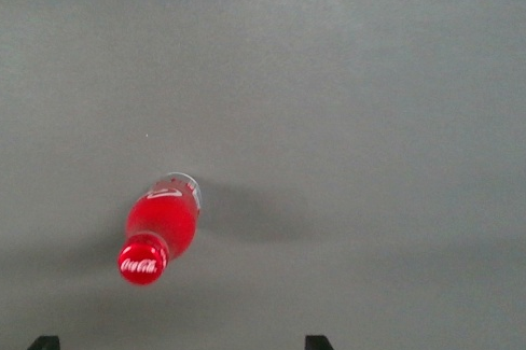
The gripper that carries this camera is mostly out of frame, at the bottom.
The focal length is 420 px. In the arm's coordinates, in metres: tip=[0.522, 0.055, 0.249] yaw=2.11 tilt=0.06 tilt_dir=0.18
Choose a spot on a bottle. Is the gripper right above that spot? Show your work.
Bottle: at (162, 219)
Spot straight below the gripper: (201, 207)
Offset right in the picture ~ -0.019 m
Offset up in the picture ~ 0.022 m, after correcting for the viewing angle (in raw pixels, the point is below the landing spot)
Picture right, in the arm's axes = (cos(yaw), sin(yaw)) = (cos(2.11), sin(2.11)) = (-0.513, 0.858)
Picture up, in the arm's axes = (-sin(yaw), cos(yaw)) = (-0.858, -0.513)
Move = offset right * picture right + offset up * picture up = -0.019 * (-0.513, 0.858) + 0.022 * (-0.858, -0.513) = (-0.009, -0.028) m
Goal = tip + move = (0.522, 0.055) + (-0.009, -0.028) = (0.513, 0.027) m
Distance to move = sqrt((-0.009)**2 + (-0.028)**2) = 0.029 m
Lined up (within 0.02 m)? 0.029 >= 0.02, so no
